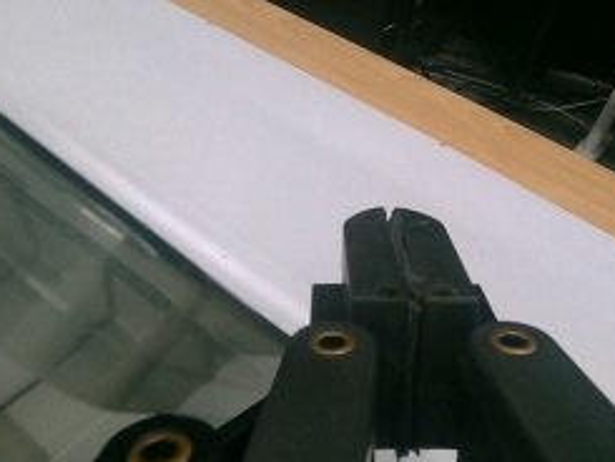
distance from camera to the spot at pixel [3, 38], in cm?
Its depth is about 35.3 cm.
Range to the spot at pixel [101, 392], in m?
0.193 m, roughly.
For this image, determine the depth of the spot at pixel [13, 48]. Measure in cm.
About 34.7 cm.
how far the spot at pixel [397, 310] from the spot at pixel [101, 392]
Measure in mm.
Approximately 148 mm.
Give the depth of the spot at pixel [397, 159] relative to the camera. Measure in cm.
I'd say 31.1 cm.
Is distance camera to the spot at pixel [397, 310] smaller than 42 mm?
No.
